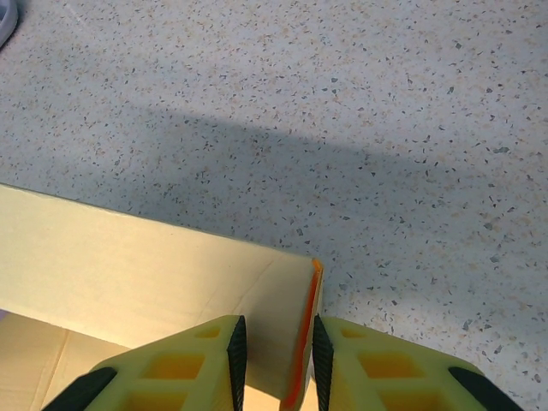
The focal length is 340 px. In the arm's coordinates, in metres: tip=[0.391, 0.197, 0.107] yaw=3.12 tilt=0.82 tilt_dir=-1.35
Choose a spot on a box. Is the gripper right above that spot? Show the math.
Box: at (99, 282)
Where the gripper would land: (280, 333)
Offset right in the image ≈ -0.054 m
Offset up in the image ≈ 0.014 m
Image right, in the arm's axes = (cos(yaw), sin(yaw)) = (cos(3.12), sin(3.12)) = (-1.000, 0.022)
Image up, in the arm's axes = (-sin(yaw), cos(yaw)) = (-0.022, -1.000)
Move = offset right * image right + offset up * image up = -0.054 * (-1.000, 0.022) + 0.014 * (-0.022, -1.000) = (0.054, -0.015) m
Target = tip + move = (0.391, 0.197) + (0.054, -0.015) = (0.445, 0.182) m
Distance to move = sqrt(0.054^2 + (-0.015)^2) = 0.056 m
Lined up (within 0.02 m)? 0.056 >= 0.02, so no
